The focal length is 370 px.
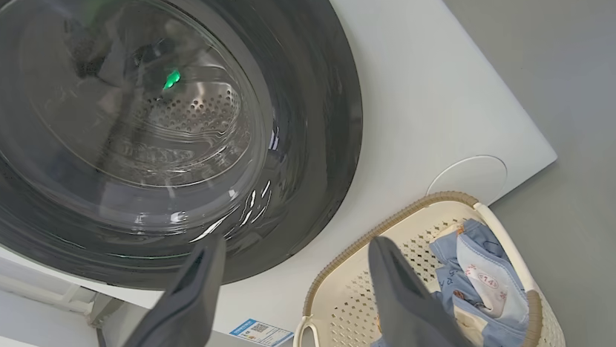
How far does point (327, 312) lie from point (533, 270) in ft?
0.879

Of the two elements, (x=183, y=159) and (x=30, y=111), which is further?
(x=183, y=159)

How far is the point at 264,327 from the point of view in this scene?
64.4 cm

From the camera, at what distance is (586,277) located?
1.347 ft

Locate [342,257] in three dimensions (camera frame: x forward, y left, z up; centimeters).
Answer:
(52.1, -4.8, -11.9)

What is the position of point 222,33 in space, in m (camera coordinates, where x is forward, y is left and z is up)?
(0.315, 0.074, 0.120)

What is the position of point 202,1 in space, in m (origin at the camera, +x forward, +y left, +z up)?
(0.291, 0.085, 0.138)

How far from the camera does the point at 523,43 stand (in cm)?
64.2

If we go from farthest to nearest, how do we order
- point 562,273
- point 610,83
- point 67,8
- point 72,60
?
point 610,83 > point 562,273 > point 72,60 > point 67,8

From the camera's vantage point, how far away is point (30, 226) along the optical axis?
413 mm

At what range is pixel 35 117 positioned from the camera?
1.233 feet

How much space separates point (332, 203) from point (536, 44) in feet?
1.540

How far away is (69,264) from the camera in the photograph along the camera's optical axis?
448 mm

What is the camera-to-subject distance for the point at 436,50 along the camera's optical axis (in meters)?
0.361

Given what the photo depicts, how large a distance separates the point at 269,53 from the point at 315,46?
0.139 feet

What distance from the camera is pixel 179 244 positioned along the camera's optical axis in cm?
46.1

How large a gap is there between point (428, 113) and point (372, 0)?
139mm

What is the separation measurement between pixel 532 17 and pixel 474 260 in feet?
1.628

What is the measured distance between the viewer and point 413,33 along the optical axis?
34.7 cm

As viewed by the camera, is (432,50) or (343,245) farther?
(343,245)

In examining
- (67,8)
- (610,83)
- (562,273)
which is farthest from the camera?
(610,83)

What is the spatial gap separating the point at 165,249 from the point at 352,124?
11.44 inches

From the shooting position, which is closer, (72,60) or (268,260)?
(72,60)
